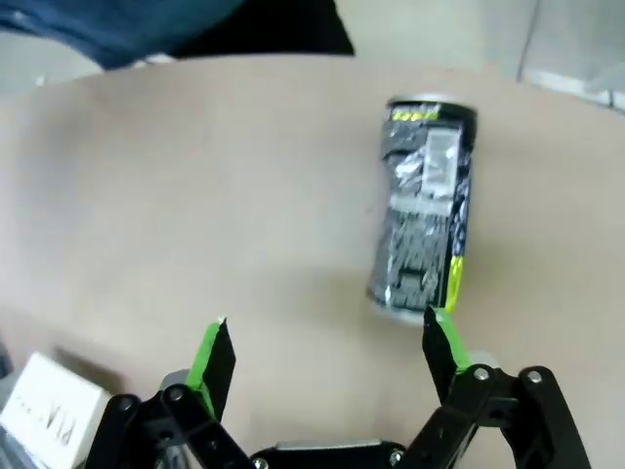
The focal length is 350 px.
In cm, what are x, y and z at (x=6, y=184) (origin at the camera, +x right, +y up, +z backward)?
(-38.8, 7.1, -32.6)

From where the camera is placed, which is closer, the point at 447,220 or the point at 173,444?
the point at 173,444

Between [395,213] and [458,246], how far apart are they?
0.119 feet

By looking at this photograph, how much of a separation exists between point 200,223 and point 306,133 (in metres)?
0.100

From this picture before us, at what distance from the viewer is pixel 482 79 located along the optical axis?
0.628 ft

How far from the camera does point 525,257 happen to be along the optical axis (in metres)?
0.197

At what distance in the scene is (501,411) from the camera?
91 millimetres

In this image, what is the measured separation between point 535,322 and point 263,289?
188 millimetres

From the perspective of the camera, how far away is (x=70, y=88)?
0.279 metres

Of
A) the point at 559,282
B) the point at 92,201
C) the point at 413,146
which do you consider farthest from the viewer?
the point at 92,201

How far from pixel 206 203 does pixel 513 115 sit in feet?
0.712

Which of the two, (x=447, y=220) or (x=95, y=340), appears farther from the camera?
(x=95, y=340)

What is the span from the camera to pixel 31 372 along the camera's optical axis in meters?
0.276

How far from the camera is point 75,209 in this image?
0.288 m

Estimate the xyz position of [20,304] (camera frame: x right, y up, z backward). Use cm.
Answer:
(-37.3, -8.2, -34.1)

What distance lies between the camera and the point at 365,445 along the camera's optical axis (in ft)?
0.264

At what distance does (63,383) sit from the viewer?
0.267m
